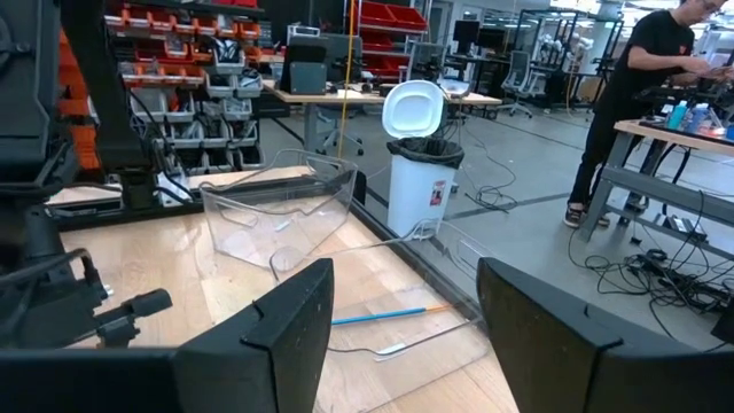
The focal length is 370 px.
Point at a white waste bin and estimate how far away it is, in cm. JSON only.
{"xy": [427, 158], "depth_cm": 210.0}
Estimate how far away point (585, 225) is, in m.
2.580
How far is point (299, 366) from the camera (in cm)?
7.3
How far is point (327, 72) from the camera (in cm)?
263.0
